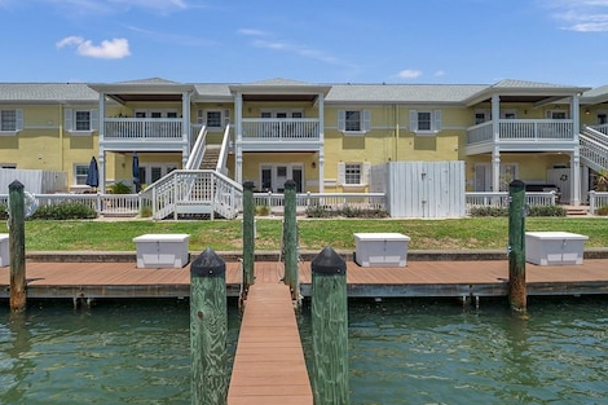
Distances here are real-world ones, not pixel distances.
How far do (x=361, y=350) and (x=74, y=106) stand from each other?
23.6 m

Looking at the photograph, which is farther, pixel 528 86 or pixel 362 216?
pixel 528 86

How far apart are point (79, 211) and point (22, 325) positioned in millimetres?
10874

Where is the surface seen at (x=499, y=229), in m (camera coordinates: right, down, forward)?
(6.32, 0.87, 16.56)

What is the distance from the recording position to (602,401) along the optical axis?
21.6ft

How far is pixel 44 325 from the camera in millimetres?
9059

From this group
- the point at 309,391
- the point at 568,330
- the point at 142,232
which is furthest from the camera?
the point at 142,232

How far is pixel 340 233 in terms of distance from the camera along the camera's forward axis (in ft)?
51.6

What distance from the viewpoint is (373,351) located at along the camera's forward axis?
26.7 ft

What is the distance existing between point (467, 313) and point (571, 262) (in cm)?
399

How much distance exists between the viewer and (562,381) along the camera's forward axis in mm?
7164

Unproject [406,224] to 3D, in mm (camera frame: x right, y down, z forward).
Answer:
(3469, 735, 17160)

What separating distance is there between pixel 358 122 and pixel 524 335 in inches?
788

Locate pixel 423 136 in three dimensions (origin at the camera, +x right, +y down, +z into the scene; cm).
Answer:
(664, -370, 2811)

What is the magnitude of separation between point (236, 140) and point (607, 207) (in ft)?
54.5

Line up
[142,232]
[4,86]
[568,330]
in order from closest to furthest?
[568,330], [142,232], [4,86]

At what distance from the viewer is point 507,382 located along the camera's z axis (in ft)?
23.2

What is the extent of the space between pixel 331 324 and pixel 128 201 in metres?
18.0

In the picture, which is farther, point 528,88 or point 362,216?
point 528,88

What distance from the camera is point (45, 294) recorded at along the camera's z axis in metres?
9.72

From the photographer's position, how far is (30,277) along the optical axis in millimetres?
10526

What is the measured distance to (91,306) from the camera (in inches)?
394

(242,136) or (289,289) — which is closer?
(289,289)
